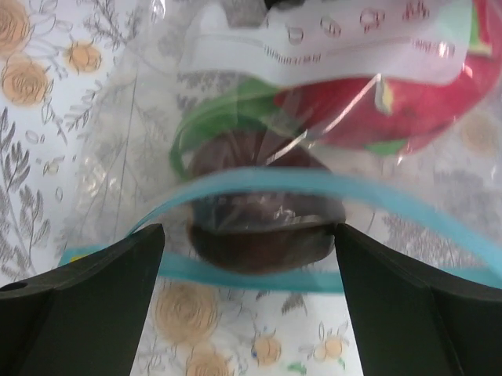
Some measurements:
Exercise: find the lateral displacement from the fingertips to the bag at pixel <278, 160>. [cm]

1.4 cm right

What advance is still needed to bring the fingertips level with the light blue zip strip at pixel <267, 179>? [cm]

1.2 cm

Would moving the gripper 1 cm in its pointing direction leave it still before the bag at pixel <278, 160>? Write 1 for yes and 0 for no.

1

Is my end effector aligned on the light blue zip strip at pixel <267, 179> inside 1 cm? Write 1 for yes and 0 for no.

0

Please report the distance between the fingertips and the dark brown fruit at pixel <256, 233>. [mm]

14 mm

